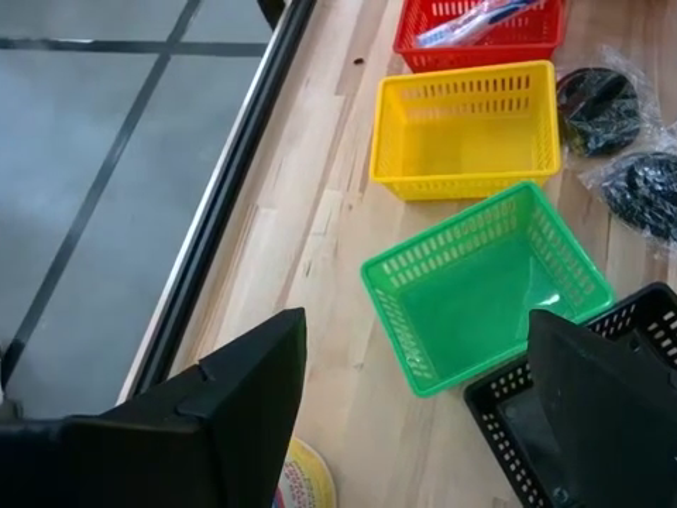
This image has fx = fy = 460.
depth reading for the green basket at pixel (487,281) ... 37 cm
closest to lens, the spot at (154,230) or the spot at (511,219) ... the spot at (511,219)
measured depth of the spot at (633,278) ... 34 cm
